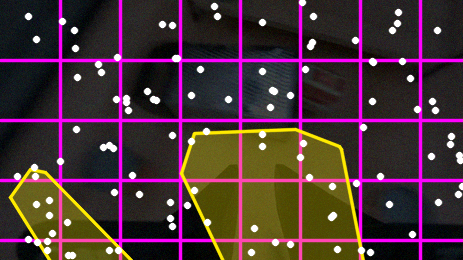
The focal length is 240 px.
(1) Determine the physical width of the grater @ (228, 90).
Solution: about 12 cm
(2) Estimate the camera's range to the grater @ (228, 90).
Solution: about 31 cm
